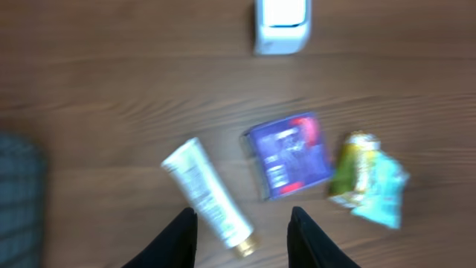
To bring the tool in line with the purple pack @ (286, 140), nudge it right.
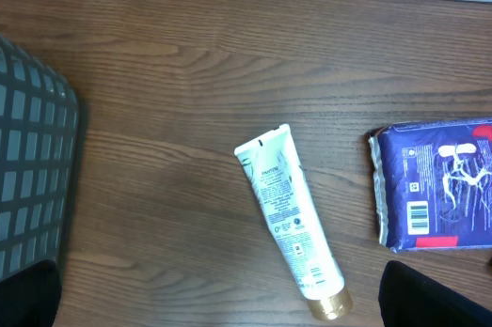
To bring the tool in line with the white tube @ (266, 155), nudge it right.
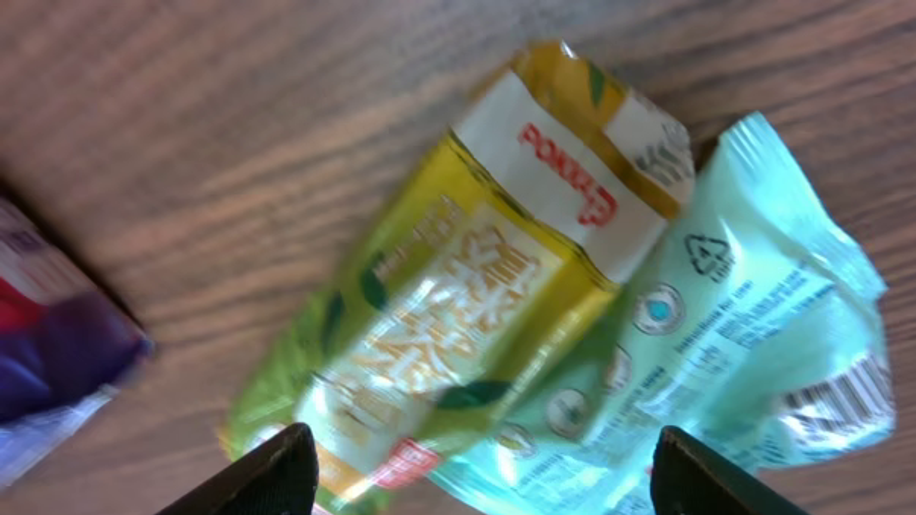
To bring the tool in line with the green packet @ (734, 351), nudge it right.
